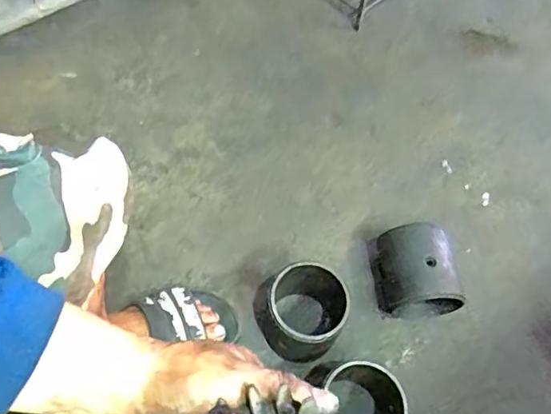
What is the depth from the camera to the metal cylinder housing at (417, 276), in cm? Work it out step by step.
Opposite edges: (370, 269), (457, 270)
Actual span across the line of sight ≈ 13.4 cm
Span in the image = sqrt((457 - 370)^2 + (270 - 269)^2) = 87 px
Focal length ≈ 540 px
Distance = focal length * actual span / span in the image = 540 * 13.4 / 87 = 83.2 cm
